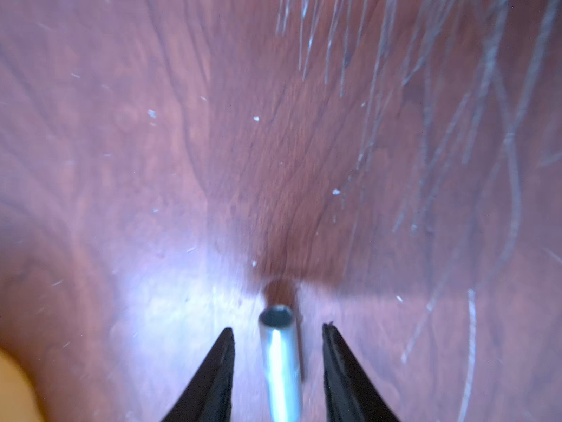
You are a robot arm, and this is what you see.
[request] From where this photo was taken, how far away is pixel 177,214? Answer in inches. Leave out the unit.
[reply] 4.1
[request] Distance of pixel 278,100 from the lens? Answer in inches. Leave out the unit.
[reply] 3.5
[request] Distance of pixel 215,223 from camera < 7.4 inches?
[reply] Yes
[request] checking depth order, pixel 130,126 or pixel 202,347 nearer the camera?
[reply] pixel 130,126
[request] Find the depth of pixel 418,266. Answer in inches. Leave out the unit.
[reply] 4.0
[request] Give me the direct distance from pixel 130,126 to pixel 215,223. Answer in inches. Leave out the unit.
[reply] 2.0
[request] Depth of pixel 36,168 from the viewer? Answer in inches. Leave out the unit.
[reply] 4.1
